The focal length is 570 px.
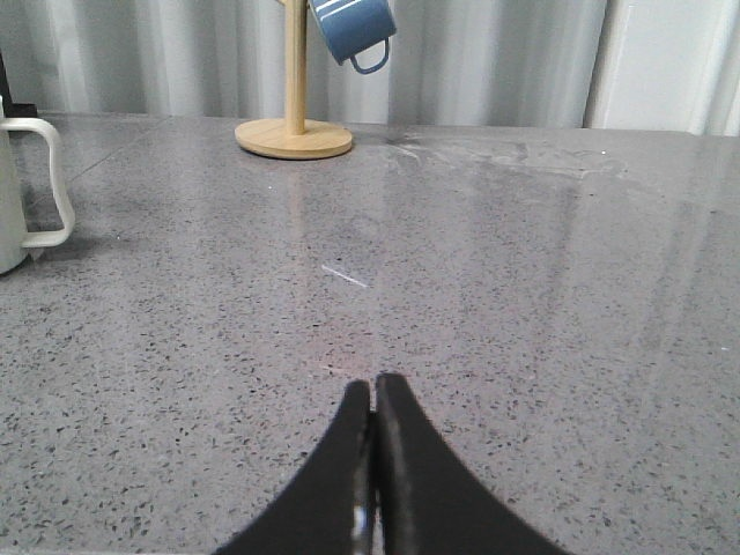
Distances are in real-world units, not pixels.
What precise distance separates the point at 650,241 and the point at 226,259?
30.5 centimetres

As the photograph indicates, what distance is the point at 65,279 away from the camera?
13.13 inches

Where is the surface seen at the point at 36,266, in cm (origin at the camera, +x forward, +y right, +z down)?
(34.7, -19.9, 0.1)

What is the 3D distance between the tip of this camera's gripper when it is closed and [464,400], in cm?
14.2

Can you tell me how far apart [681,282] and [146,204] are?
0.387 meters

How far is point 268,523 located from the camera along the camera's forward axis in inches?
2.66

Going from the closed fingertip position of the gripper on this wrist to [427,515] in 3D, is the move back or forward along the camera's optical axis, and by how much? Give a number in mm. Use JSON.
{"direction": "back", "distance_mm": 48}

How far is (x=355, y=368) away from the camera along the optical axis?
0.878 feet

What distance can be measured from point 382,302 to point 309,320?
4.5cm

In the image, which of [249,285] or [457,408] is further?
[249,285]

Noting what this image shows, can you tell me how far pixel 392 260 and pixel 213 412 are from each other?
17.1 centimetres

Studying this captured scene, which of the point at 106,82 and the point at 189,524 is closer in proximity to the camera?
the point at 189,524

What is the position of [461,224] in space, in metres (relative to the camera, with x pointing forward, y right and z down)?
(0.436, 0.073, -0.030)

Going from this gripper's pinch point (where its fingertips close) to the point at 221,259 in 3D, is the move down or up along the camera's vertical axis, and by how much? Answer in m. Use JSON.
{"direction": "up", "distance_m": 0.035}

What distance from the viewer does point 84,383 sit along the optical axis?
0.822 ft

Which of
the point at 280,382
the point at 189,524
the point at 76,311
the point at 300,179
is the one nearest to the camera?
the point at 189,524

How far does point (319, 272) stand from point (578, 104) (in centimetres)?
57.2

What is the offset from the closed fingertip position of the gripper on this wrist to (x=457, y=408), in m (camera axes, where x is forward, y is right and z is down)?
(0.128, 0.036, 0.030)

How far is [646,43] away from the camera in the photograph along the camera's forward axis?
0.717 meters

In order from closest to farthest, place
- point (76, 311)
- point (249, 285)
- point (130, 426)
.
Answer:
point (130, 426)
point (76, 311)
point (249, 285)

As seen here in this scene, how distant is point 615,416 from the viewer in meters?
0.245

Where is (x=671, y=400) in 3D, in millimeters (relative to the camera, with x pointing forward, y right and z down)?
(256, 136, 61)

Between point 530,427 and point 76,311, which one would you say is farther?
point 76,311

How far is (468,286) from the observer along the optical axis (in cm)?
34.7

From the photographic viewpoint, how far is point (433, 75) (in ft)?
2.504

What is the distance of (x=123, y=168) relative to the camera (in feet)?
1.739

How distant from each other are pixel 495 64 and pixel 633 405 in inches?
23.70
